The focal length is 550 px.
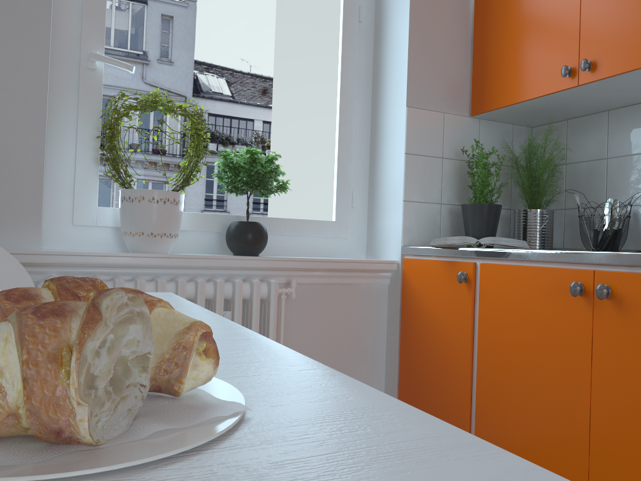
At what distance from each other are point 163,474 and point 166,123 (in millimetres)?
1983

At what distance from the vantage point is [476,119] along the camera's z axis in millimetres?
2332

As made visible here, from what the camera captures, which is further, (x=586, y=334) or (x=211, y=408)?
(x=586, y=334)

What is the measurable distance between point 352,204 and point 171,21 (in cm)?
101

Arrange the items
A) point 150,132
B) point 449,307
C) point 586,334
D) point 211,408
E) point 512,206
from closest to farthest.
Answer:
point 211,408 → point 586,334 → point 449,307 → point 150,132 → point 512,206

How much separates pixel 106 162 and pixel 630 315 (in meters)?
1.67

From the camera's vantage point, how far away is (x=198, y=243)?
211 cm

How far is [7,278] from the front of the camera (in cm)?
107

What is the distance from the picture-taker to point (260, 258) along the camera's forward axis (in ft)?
6.41

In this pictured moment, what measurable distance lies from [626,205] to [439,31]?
986 mm

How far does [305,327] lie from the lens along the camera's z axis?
2.10 m

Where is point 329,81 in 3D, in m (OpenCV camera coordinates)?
(0.11, -0.64, 2.33)

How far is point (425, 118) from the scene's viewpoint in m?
2.22

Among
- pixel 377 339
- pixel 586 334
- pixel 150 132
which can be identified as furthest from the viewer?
pixel 377 339

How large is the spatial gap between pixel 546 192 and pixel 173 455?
2281 mm

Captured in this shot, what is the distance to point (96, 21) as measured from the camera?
6.37 feet

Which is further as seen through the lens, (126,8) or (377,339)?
(377,339)

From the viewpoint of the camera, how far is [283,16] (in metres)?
2.25

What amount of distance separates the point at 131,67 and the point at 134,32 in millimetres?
155

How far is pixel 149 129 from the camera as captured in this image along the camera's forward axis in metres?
2.03

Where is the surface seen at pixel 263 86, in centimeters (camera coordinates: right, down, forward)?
(-16, -59, 221)

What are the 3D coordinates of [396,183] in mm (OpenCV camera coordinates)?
(373, -205, 2230)
